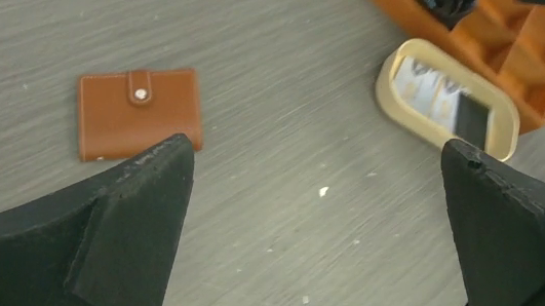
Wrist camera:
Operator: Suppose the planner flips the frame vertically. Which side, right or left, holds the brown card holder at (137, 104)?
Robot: left
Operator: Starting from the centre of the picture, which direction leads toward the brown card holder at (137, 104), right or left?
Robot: left
